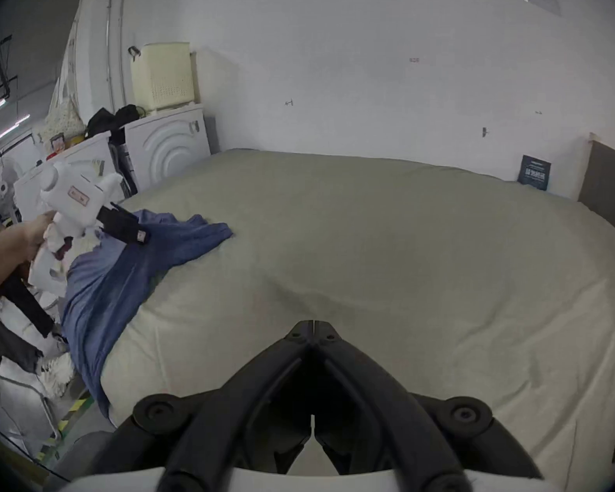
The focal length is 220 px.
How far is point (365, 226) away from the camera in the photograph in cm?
45.5

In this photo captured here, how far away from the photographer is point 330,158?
941 millimetres

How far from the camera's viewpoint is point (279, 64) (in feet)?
2.974

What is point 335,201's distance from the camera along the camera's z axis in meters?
0.563

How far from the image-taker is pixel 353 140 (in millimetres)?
991

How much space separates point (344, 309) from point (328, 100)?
1.013 meters

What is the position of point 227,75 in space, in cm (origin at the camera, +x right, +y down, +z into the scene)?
(-52.6, -105.9, 106.2)

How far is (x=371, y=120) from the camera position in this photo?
0.889m

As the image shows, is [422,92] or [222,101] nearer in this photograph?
[422,92]

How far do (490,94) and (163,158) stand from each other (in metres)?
1.661

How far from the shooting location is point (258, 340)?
271mm

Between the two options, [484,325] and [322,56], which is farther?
[322,56]

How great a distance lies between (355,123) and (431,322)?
0.967 m

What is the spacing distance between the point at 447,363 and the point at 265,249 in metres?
0.351

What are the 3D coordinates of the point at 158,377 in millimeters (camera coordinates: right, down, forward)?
(-202, 181, 224)

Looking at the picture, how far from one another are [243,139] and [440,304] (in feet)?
4.659

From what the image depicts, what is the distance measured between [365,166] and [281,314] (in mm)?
707

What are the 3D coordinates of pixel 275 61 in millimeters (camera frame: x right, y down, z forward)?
(-183, -973, 901)

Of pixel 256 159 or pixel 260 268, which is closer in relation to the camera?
pixel 260 268

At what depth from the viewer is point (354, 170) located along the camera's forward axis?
775mm

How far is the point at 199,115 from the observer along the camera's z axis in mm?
1146

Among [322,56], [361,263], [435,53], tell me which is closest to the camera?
[361,263]

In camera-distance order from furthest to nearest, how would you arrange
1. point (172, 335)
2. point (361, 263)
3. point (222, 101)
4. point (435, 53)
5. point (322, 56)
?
point (222, 101) > point (322, 56) > point (435, 53) > point (361, 263) > point (172, 335)
